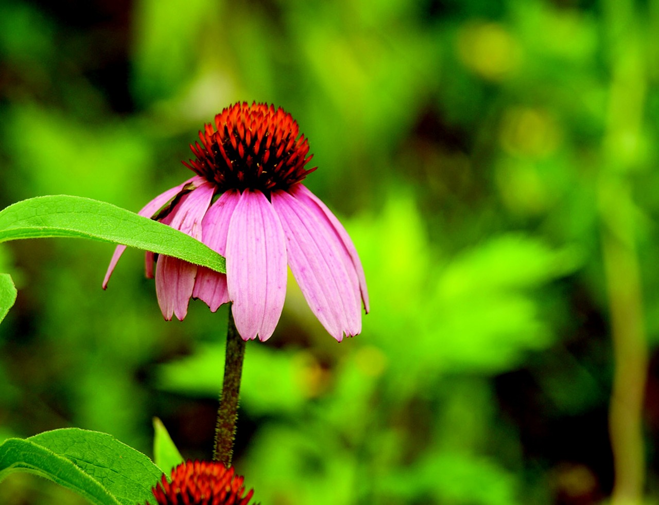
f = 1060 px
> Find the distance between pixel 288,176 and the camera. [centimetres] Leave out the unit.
29.5
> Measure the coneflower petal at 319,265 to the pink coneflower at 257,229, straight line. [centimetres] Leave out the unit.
1.9
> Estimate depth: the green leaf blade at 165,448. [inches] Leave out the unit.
11.7
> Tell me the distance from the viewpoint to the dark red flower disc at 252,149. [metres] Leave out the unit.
0.288
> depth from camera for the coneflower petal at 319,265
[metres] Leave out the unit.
0.269
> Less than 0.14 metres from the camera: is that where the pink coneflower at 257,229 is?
No
